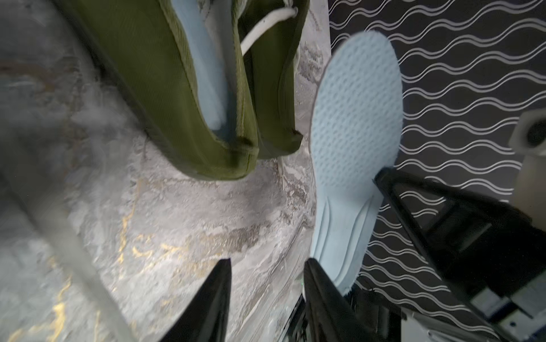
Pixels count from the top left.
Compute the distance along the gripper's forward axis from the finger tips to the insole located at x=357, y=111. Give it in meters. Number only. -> 0.093
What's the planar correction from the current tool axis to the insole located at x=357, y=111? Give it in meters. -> 0.071 to the right and 0.053 up
